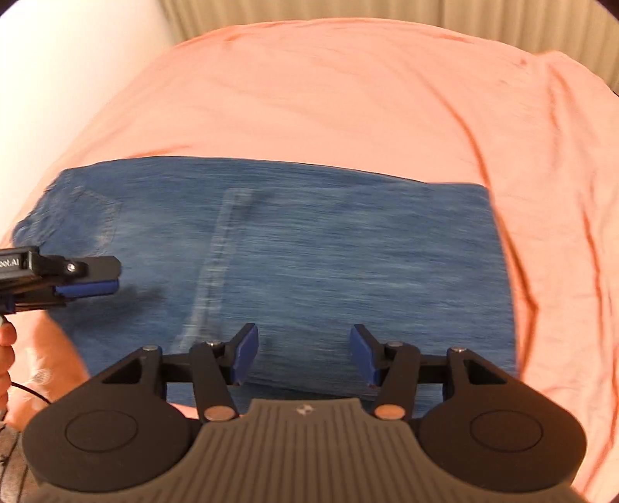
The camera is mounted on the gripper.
<question>Distance of the surface at (222, 302) from the lens?
Options: 747mm | 234mm | 418mm</question>
<answer>234mm</answer>
<question>Report the depth difference of the surface at (324, 199) with respect to the surface at (460, 279).
Options: 106mm | 225mm | 23mm | 50mm</question>
<answer>50mm</answer>
<question>is the camera less than 200mm away from the surface at (132, 233)
Options: Yes | No</question>
<answer>No</answer>
<question>Where along the depth axis is the surface at (239, 266), counting from the camera?
Options: 431mm | 1247mm | 733mm | 253mm</question>
<answer>253mm</answer>
<question>Compared with the surface at (213, 246), is the surface at (85, 194) closer to the camera?
Options: No | Yes</question>
<answer>No</answer>
